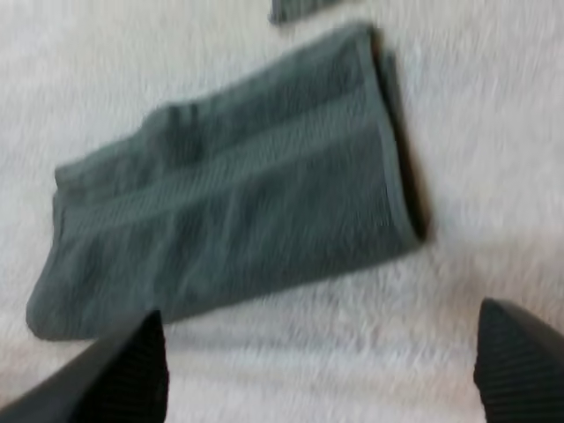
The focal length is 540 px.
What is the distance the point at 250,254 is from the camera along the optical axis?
0.343 meters

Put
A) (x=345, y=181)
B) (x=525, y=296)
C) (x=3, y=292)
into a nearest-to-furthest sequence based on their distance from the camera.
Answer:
(x=525, y=296) < (x=345, y=181) < (x=3, y=292)

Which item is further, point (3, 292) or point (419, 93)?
point (3, 292)

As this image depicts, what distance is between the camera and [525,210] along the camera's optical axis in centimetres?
26.7

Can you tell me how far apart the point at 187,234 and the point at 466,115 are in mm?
198

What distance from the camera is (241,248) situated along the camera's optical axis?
0.348 m

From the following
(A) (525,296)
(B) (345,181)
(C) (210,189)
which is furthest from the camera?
(C) (210,189)

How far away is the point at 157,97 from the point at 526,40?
261mm

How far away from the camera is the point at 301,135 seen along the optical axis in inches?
13.32

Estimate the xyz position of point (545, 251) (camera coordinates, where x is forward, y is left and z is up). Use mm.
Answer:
(260, -124, -15)

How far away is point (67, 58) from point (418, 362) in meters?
0.395

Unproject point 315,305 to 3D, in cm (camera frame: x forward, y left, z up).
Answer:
(31.7, -1.6, -5.1)

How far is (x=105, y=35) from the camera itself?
0.457 m

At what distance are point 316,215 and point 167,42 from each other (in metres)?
0.198

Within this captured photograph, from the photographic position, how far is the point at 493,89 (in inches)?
11.20

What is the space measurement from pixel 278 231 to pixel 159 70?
175 millimetres

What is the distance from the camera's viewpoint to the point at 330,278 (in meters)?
0.314

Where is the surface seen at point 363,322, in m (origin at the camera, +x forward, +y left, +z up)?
(0.300, -0.042, -0.058)

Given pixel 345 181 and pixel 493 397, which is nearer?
pixel 493 397

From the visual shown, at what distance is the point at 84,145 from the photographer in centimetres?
44.8

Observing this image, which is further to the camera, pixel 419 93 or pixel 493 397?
pixel 419 93

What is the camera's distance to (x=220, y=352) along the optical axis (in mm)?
345

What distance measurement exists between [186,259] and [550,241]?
8.89 inches
